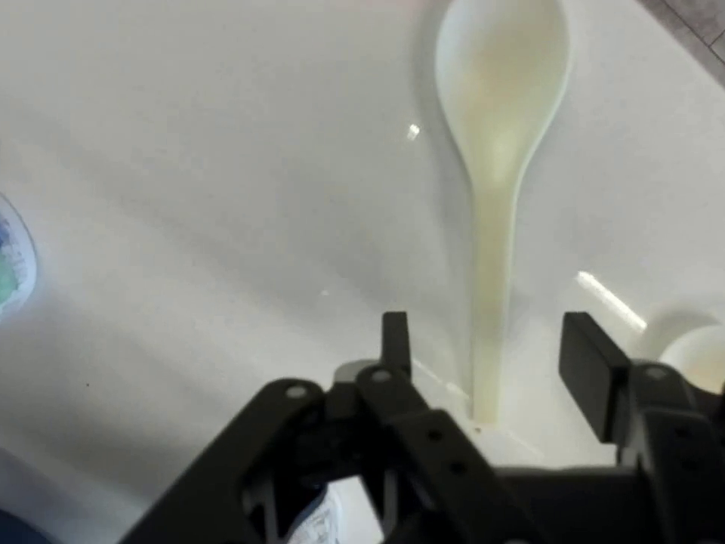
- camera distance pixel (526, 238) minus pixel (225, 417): -4.5 centimeters.
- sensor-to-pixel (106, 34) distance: 16.7 centimeters.
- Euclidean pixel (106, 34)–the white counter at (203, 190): 5.2 centimeters.
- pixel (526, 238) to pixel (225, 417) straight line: 13.4 centimeters.
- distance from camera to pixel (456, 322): 19.1 centimeters.
